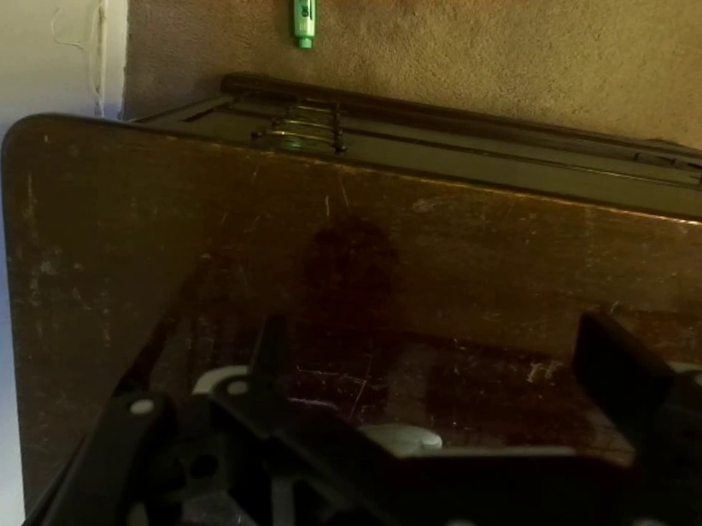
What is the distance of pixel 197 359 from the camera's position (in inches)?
14.28

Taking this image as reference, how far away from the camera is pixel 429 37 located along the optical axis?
3.367ft

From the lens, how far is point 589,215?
327mm

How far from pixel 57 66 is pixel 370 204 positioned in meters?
0.741

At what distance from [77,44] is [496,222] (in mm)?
838

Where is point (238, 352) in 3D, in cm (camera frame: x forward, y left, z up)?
(36.1, 7.7, -6.1)

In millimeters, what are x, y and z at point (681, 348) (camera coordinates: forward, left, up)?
(363, -219, -57)

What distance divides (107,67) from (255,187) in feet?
2.722

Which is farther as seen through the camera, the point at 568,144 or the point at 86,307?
the point at 568,144

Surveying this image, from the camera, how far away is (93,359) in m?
0.361

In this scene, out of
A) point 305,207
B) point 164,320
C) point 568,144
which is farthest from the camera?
point 568,144

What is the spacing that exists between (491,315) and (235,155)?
0.620ft

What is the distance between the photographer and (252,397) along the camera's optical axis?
0.111m

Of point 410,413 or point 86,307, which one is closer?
point 86,307

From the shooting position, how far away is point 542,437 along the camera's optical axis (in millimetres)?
386

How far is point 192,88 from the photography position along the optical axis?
1055 mm

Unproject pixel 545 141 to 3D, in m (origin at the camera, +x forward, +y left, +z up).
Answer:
(1.000, -0.356, 0.224)

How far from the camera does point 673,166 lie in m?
0.889

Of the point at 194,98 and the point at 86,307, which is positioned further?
the point at 194,98

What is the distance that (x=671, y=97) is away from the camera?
1.083m

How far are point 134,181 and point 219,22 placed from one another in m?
0.812

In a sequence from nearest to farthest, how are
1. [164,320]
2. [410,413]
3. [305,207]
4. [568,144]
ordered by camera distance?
[305,207]
[164,320]
[410,413]
[568,144]

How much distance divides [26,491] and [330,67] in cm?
87.1
